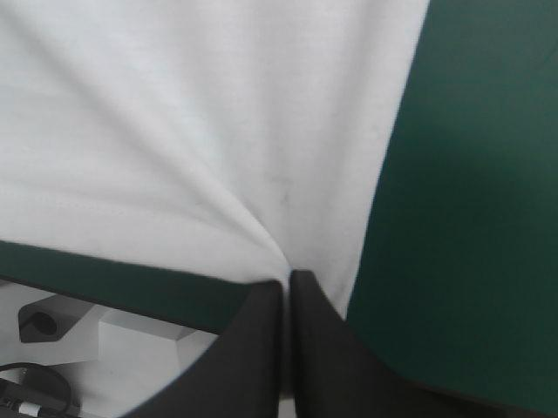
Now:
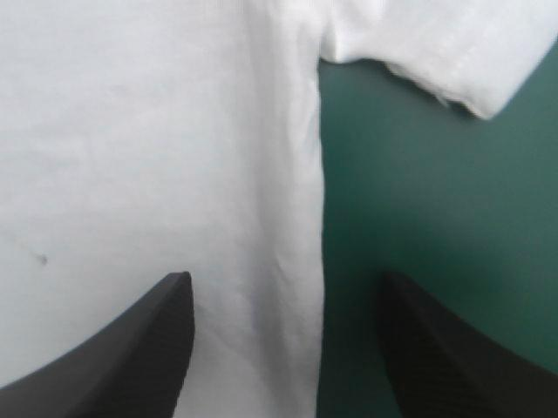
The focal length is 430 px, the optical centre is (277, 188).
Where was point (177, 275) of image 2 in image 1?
on the gripper
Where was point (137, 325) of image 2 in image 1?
on the gripper
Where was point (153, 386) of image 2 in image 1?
on the gripper
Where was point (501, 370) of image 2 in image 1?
on the gripper
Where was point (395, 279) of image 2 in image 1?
on the gripper
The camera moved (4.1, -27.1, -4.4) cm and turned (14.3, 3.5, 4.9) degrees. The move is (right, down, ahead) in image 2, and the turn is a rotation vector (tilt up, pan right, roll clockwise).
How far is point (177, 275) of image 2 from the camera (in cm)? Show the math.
Same point in image 1: it moves with the camera, so can't triangulate
Depth by eye ≈ 11.5 cm
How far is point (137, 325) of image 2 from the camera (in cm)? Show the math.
Same point in image 1: it moves with the camera, so can't triangulate
Depth by eye ≈ 8.9 cm
